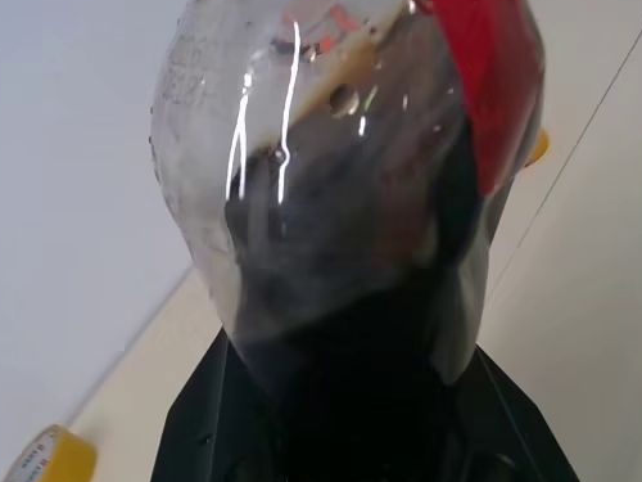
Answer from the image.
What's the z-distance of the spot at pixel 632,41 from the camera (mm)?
About 357mm.
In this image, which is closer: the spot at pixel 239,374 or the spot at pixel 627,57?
The spot at pixel 239,374.
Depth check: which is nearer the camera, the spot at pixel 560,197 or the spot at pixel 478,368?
The spot at pixel 478,368.
